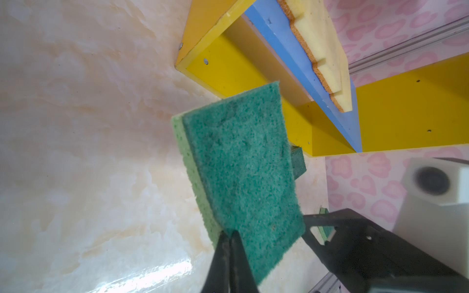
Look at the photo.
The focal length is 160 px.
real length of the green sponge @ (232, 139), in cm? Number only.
10.8

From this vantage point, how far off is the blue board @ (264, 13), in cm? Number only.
17.1

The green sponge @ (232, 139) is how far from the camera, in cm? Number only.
8.9

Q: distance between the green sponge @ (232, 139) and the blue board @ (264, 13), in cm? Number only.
15.4

